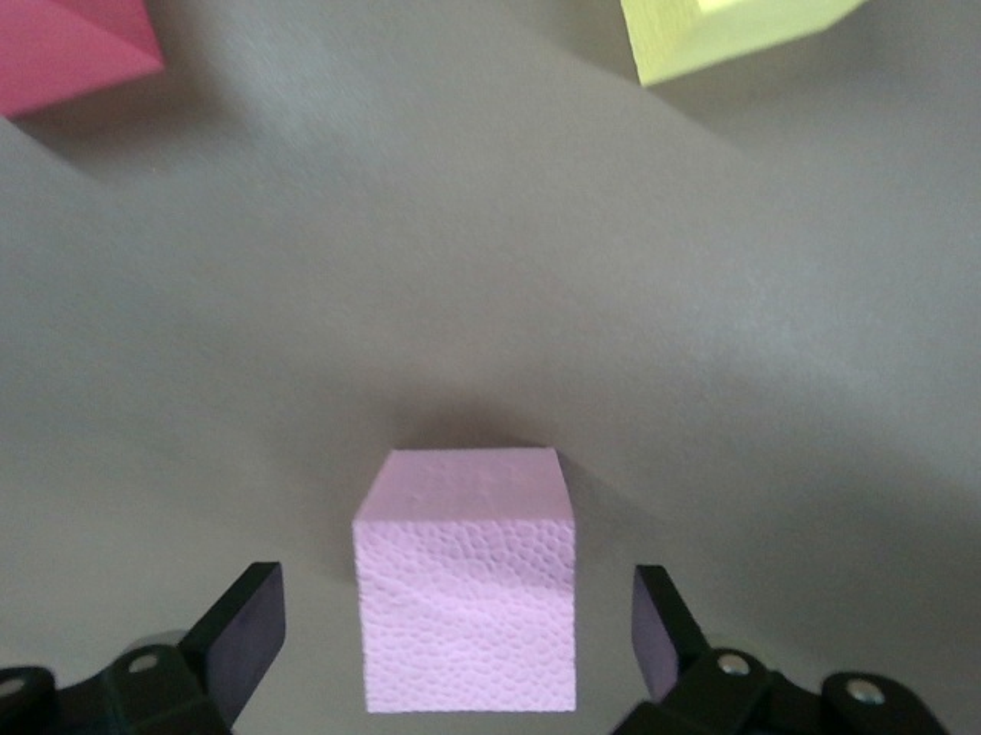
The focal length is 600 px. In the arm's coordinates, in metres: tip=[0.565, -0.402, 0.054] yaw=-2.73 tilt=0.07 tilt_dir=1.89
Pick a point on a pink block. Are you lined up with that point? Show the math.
Pink block: at (465, 532)
Going straight down, the gripper lands at: (458, 598)
Gap right in the picture: about 0.003 m
Gap up in the picture: about 0.022 m
Picture right, in the arm's axes = (cos(yaw), sin(yaw)) = (cos(-2.73), sin(-2.73)) = (-0.916, -0.400)
Picture up, in the arm's axes = (-sin(yaw), cos(yaw)) = (0.400, -0.916)
Move = gap right * picture right + gap up * picture up = 0.003 * (-0.916, -0.400) + 0.022 * (0.400, -0.916) = (0.006, -0.021) m
Target = tip + move = (0.565, -0.402) + (0.006, -0.021) = (0.571, -0.423) m
Length of the move = sqrt(0.006^2 + (-0.021)^2) = 0.022 m
Lined up (within 0.02 m)? 0.022 >= 0.02, so no
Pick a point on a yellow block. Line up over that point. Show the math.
Yellow block: at (679, 37)
Going straight down, the gripper lands at: (458, 598)
Gap right in the picture: about 0.062 m
Gap up in the picture: about 0.149 m
Picture right, in the arm's axes = (cos(yaw), sin(yaw)) = (cos(-2.73), sin(-2.73)) = (-0.916, -0.400)
Picture up, in the arm's axes = (-sin(yaw), cos(yaw)) = (0.400, -0.916)
Move = gap right * picture right + gap up * picture up = 0.062 * (-0.916, -0.400) + 0.149 * (0.400, -0.916) = (0.003, -0.161) m
Target = tip + move = (0.565, -0.402) + (0.003, -0.161) = (0.568, -0.563) m
Length of the move = sqrt(0.003^2 + (-0.161)^2) = 0.161 m
Lined up already (within 0.02 m)? 0.161 >= 0.02, so no
